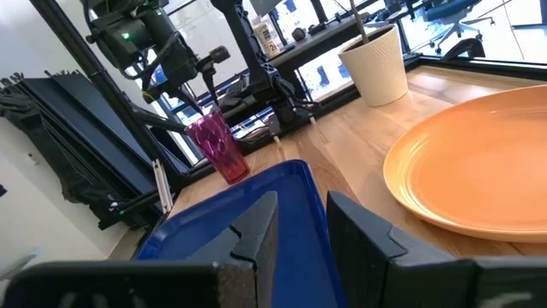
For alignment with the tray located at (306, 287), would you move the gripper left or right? Right.
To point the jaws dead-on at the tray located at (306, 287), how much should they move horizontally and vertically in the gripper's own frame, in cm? 2 centimetres right; 18 centimetres down.
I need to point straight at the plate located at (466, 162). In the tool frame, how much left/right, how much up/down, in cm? 22 centimetres right; 7 centimetres down.
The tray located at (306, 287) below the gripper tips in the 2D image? Yes.
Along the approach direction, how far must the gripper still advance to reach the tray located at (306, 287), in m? 0.13 metres.
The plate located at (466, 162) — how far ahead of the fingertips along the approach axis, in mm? 218 millimetres.
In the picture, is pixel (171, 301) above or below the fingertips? Below.
